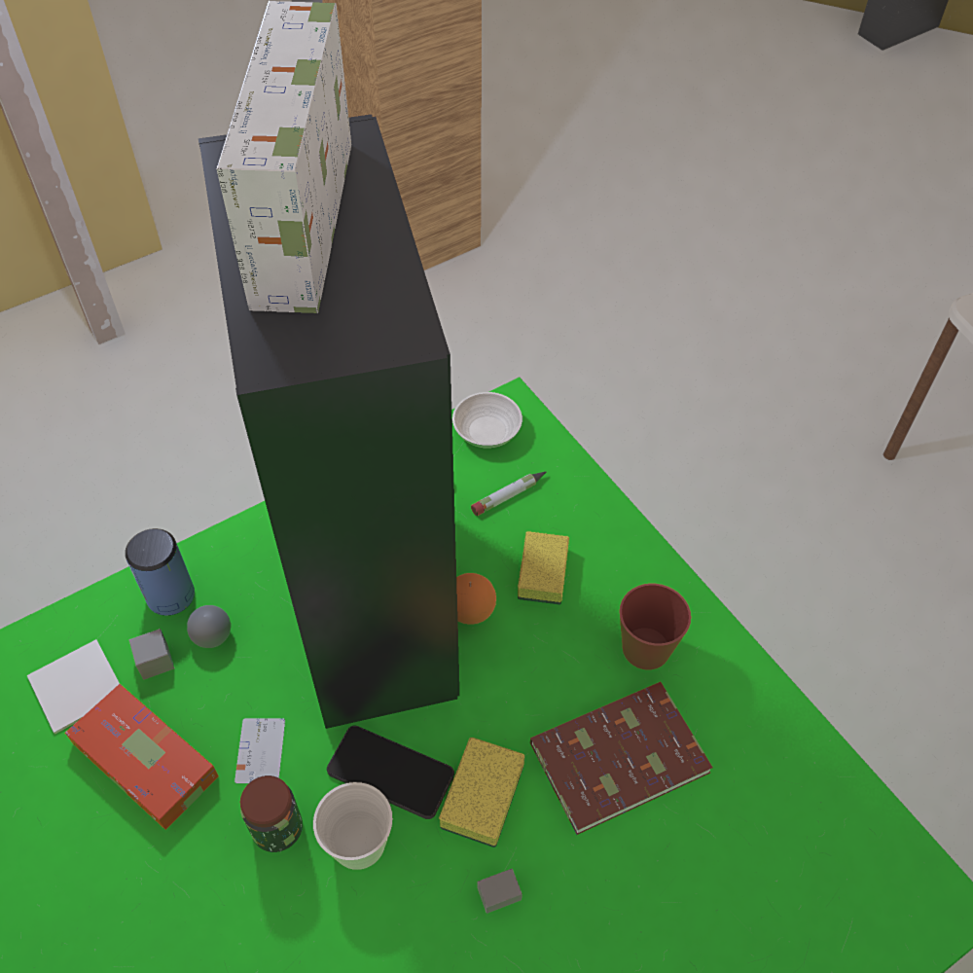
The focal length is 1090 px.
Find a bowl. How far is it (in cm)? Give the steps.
Pixel: (486, 419)
Edges: (486, 392), (486, 447)
Span in pixels = 447 - 392 = 55 px
True span ≈ 8.9 cm
Depth = focal length × true span / span in pixels = 1090 × 8.9 / 55 = 176.4 cm
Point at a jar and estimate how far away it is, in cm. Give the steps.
Pixel: (270, 813)
Edges: (246, 824), (295, 802)
Span in pixels = √((295 - 246)² + (824 - 802)²) = 54 px
True span ≈ 5.8 cm
Depth = focal length × true span / span in pixels = 1090 × 5.8 / 54 = 117.1 cm
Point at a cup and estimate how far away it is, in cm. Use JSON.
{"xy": [353, 824], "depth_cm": 131.7}
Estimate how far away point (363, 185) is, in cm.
103.7
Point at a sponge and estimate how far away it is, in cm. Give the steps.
Pixel: (482, 792)
Edges: (466, 836), (497, 745)
Span in pixels = √((497 - 466)² + (836 - 745)²) = 96 px
True span ≈ 11.5 cm
Depth = focal length × true span / span in pixels = 1090 × 11.5 / 96 = 130.6 cm
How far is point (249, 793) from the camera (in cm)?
124.3
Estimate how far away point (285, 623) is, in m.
1.49
